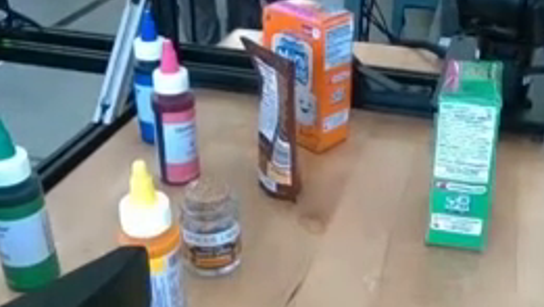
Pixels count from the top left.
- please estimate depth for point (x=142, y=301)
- roughly 4.2 inches
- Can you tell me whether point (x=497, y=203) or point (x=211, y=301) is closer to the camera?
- point (x=211, y=301)
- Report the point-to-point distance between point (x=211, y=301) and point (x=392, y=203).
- roughly 7.0 inches
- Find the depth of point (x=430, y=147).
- roughly 24.5 inches
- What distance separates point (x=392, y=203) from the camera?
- roughly 21.4 inches
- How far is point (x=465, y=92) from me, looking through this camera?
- roughly 17.1 inches
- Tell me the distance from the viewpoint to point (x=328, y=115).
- roughly 23.8 inches
